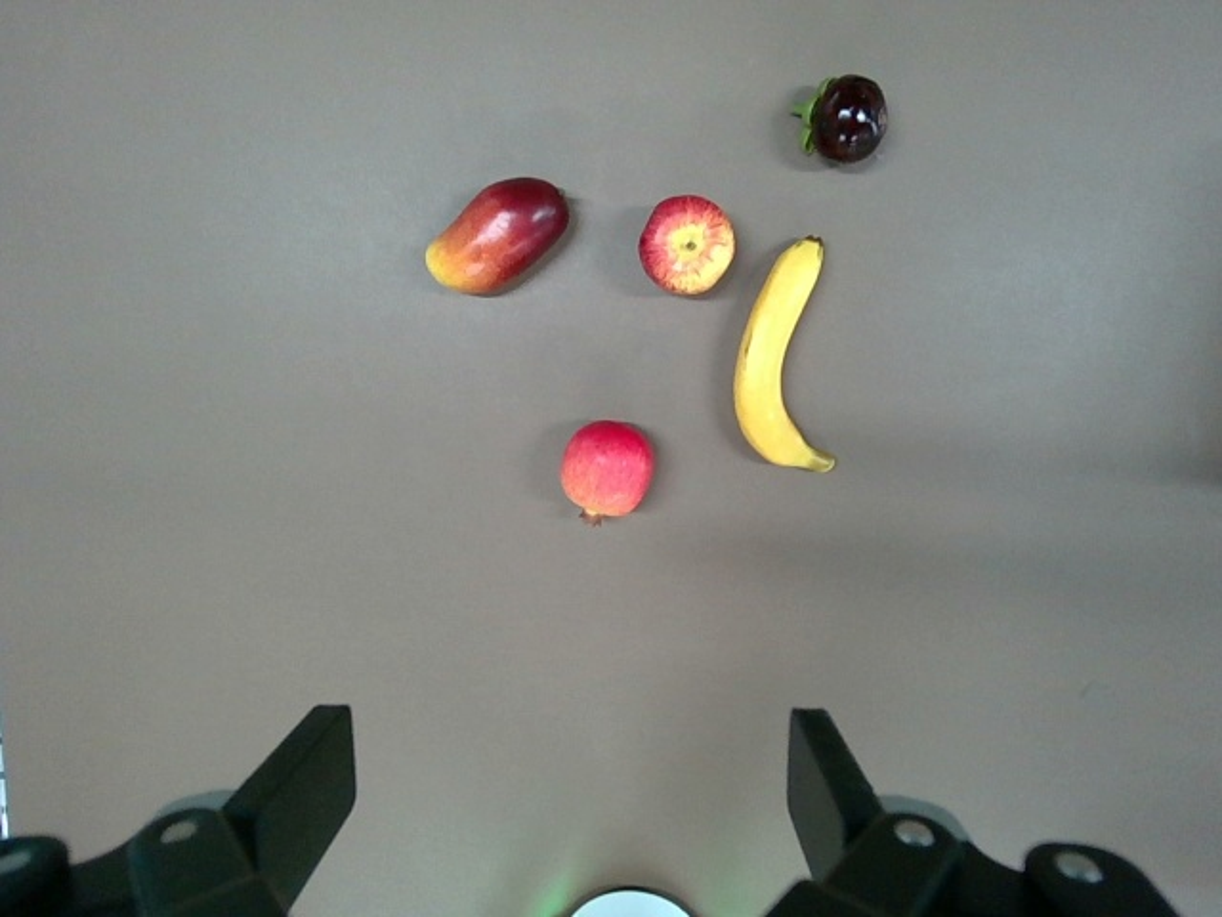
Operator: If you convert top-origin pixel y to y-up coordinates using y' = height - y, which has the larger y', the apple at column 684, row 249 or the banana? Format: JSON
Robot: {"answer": "the apple"}
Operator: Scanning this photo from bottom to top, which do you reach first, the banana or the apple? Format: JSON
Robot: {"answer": "the banana"}
